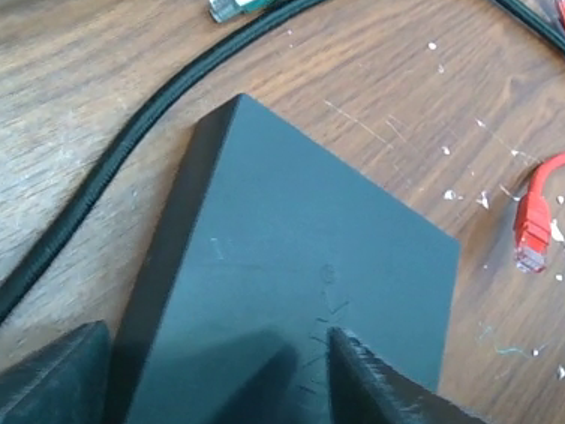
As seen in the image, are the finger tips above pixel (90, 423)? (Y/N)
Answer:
Y.
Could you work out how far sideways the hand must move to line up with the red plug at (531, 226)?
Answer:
132 mm to the right to line up with the red plug at (531, 226).
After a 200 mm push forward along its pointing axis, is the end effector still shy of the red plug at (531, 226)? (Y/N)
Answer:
N
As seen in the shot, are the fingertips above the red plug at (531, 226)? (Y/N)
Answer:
N.
